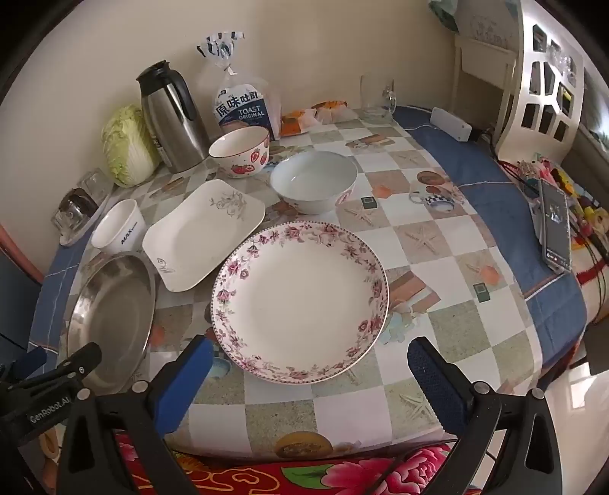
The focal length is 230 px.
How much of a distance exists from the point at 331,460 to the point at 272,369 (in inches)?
4.01

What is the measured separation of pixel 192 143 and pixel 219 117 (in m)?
0.089

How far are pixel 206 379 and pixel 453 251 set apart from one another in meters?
0.329

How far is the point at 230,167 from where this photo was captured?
0.354m

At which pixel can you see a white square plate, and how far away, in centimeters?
(202, 232), 32.2 centimeters

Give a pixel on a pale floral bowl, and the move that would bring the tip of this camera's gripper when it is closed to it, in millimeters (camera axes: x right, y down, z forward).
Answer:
(314, 179), offset (7, -164, 189)

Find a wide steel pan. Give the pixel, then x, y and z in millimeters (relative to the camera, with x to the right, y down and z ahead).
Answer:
[110,316], at (-315, 77, 267)

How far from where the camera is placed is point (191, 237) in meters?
0.321

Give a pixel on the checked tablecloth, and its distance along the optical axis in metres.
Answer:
(438, 248), 0.264 metres

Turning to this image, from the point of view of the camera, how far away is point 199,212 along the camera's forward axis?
0.346m

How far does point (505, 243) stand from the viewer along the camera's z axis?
25.2 centimetres

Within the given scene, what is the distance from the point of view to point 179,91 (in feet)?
0.964

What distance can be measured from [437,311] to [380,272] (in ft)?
0.266

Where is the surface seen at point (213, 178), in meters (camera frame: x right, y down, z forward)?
(-0.188, -0.177, 0.410)

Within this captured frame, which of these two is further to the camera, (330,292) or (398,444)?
(330,292)

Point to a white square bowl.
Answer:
[120, 229]

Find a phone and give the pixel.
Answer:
[556, 225]

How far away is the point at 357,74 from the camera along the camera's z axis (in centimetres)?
45.2

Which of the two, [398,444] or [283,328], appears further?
[283,328]

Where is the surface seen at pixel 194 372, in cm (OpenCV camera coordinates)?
(-4.8, 4.4, 8.3)

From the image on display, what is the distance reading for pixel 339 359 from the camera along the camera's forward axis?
0.650 ft

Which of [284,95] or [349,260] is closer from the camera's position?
[349,260]

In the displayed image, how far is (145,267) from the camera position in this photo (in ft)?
0.879
